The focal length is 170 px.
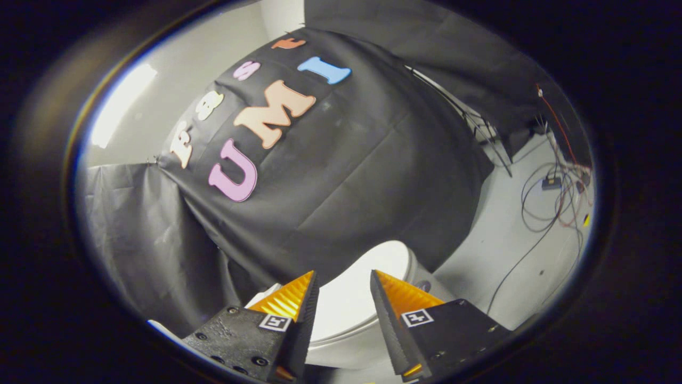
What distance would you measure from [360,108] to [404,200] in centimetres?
48.3

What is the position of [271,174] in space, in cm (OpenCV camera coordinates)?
(-32.9, -10.7, 70.4)

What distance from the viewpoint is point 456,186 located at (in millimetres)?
665

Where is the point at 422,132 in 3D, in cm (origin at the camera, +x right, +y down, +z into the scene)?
(32.8, -31.4, 63.8)

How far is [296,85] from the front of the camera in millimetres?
646

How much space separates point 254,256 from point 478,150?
4.477 feet

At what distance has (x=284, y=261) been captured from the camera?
0.70 m

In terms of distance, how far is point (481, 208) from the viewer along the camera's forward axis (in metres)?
0.62

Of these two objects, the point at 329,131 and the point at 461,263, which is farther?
the point at 329,131

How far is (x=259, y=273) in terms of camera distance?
2.195ft

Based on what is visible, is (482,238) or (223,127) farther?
(223,127)

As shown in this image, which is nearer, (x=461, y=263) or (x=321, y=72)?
(x=461, y=263)

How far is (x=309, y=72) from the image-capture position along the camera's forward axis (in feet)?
2.08

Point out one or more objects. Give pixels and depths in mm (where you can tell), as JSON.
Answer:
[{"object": "toilet lid", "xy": [351, 298]}, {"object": "black cloth wall", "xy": [341, 175], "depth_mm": 667}, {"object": "pale floor", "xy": [495, 256]}]

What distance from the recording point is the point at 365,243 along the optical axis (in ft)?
2.20

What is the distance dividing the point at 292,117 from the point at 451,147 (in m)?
0.75

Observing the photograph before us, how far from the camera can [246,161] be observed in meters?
0.71

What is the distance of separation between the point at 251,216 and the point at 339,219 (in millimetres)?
427
